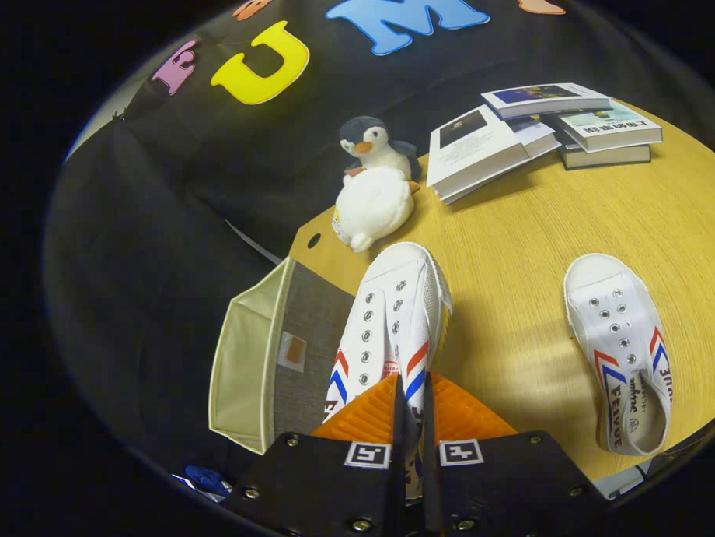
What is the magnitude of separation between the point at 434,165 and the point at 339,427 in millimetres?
424

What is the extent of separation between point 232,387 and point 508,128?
614 millimetres

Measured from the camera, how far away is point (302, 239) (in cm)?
79.3

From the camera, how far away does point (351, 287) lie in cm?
47.2

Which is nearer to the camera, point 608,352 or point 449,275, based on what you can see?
point 608,352

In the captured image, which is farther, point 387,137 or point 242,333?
point 387,137

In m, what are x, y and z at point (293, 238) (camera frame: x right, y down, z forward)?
(-0.271, -0.142, 1.039)

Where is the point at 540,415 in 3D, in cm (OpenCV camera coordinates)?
(16.3, 16.2, 15.5)

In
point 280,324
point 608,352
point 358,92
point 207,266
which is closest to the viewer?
point 608,352

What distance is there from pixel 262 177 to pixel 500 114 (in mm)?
765

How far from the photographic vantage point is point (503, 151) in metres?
0.267

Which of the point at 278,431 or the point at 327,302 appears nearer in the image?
the point at 278,431

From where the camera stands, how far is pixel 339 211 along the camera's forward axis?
470mm

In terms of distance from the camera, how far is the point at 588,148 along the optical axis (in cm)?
20.3

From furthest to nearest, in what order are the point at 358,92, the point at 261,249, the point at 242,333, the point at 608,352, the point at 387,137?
the point at 261,249 > the point at 358,92 > the point at 387,137 > the point at 242,333 > the point at 608,352

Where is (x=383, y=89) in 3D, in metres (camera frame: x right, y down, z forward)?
(0.031, -0.536, 0.506)

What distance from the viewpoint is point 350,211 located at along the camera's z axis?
0.445 m

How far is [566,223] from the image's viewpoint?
0.234 meters

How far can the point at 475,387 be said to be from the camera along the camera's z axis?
223mm

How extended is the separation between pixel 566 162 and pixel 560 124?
0.331 feet

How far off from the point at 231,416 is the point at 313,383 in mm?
200

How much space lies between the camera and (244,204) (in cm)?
91.3

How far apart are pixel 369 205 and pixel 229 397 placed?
42.5 cm
